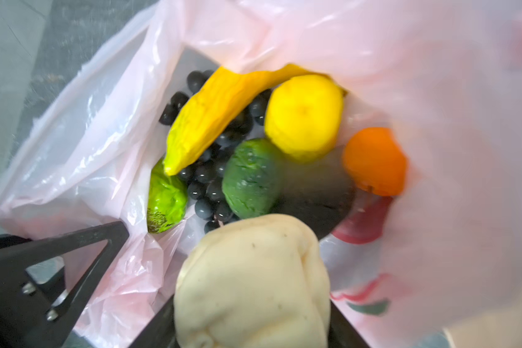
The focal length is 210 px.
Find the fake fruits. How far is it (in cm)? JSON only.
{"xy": [244, 173], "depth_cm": 16.2}
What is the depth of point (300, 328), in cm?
6.4
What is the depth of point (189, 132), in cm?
12.8
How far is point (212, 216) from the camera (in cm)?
21.1
